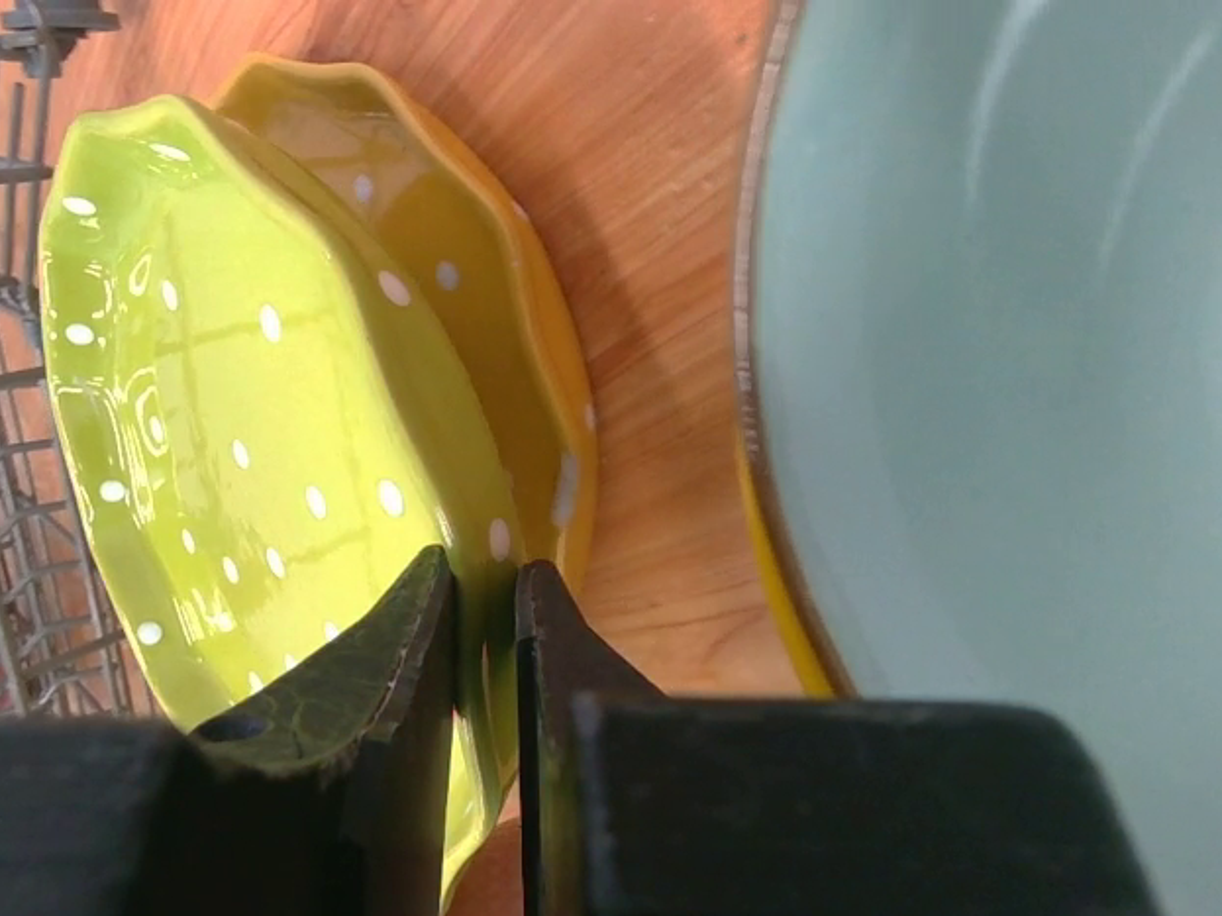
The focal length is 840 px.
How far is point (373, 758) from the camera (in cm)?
7.1
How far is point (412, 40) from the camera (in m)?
0.211
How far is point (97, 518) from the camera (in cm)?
26.3
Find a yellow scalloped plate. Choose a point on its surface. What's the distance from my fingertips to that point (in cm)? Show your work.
Where the fingertips would meet: pixel (487, 568), depth ~ 14.9 cm
Yellow scalloped plate: pixel (330, 112), depth ~ 20.3 cm
Ahead = object depth - fingertip depth = 20.3 - 14.9 = 5.4 cm
Right of the fingertips ~ -4.0 cm
Down from the fingertips ~ -10.4 cm
Distance = sqrt(ahead**2 + right**2 + down**2) = sqrt(5.4**2 + (-4.0)**2 + (-10.4)**2) = 12.4 cm
